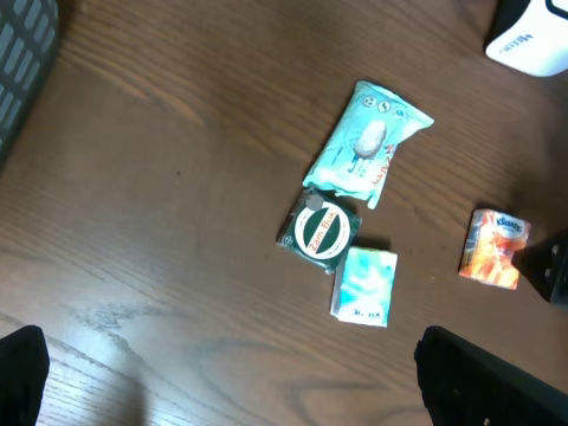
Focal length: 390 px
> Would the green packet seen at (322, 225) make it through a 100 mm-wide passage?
yes
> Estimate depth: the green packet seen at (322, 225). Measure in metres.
0.378 m
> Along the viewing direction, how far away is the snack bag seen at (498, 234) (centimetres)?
40.5 cm
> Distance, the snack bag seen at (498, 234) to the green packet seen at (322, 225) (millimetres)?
197 mm
